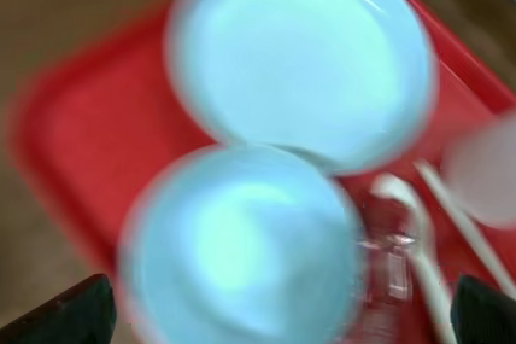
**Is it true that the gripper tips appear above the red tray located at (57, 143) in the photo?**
no

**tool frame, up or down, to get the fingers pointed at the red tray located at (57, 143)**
down

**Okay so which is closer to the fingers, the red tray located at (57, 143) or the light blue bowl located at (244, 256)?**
light blue bowl

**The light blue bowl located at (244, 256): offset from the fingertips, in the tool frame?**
left by 2.6 cm, then down by 8.9 cm, then forward by 11.8 cm

